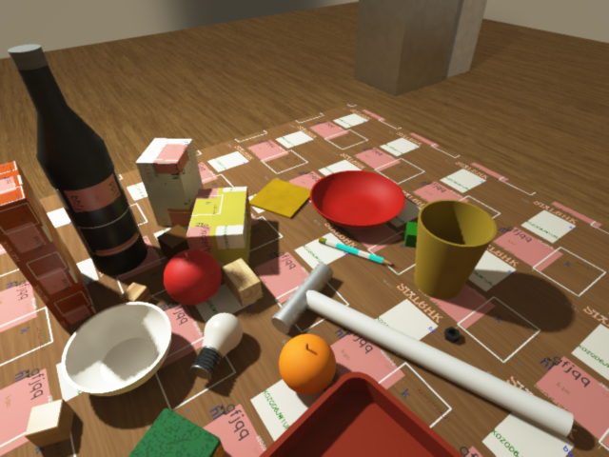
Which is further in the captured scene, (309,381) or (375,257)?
(375,257)

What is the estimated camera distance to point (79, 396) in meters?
0.413

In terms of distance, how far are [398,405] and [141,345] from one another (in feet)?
1.002

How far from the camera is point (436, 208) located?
49.5 centimetres

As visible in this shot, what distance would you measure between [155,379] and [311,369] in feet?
0.610

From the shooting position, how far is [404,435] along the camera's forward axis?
374mm

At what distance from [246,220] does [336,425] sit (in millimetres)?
310

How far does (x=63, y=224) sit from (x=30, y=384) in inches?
12.00

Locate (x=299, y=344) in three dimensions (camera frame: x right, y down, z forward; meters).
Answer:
(-0.006, 0.122, 0.395)

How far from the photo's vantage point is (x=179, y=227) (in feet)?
1.880

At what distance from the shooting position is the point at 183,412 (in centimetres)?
39.8

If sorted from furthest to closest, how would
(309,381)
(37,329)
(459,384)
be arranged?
(37,329), (459,384), (309,381)

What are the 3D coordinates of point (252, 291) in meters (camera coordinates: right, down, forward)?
(-0.069, 0.084, 0.497)

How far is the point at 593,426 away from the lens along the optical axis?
1.248ft

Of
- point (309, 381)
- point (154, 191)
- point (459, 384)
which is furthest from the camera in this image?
point (154, 191)

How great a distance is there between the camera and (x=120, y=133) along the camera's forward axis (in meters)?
2.319

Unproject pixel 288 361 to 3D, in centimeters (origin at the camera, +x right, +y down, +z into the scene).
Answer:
(-1.6, 13.7, 38.6)

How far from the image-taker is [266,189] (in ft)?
2.310

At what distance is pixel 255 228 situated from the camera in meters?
0.628

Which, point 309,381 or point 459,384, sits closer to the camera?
point 309,381

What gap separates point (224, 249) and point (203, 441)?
25.1 centimetres

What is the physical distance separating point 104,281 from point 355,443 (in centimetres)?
40.5
